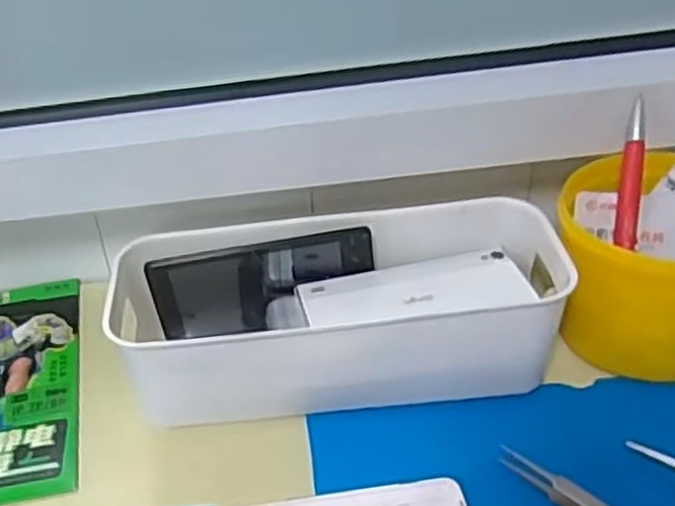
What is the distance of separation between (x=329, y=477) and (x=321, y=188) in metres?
0.208

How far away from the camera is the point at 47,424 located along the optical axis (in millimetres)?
448

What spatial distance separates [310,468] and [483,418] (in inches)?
3.97

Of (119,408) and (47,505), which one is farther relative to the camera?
(119,408)

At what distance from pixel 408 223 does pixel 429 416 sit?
0.116 m

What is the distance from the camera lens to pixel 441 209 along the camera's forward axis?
19.04 inches

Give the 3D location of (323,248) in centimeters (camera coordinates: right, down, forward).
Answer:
(-0.9, -0.3, 49.2)

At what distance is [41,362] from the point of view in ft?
1.601

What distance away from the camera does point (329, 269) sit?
48.6cm

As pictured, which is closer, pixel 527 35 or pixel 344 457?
pixel 344 457

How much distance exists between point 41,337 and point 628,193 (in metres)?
0.374

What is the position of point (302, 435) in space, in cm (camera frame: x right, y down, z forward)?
(-2.0, 10.3, 43.9)

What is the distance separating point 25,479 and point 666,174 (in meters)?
0.399

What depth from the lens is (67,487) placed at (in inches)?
16.43

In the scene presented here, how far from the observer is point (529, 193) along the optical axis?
559mm

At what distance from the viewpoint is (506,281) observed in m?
0.465

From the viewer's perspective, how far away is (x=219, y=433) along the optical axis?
43.8 cm

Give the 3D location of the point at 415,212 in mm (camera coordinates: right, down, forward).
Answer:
(46, -24, 484)

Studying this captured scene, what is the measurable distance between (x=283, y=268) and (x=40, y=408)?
0.566ft

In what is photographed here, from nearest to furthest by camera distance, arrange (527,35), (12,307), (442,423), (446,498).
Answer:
(446,498) → (442,423) → (12,307) → (527,35)

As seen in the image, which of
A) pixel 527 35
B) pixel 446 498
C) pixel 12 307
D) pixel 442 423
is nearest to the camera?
pixel 446 498

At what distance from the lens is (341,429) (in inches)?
17.51

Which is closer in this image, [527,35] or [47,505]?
[47,505]
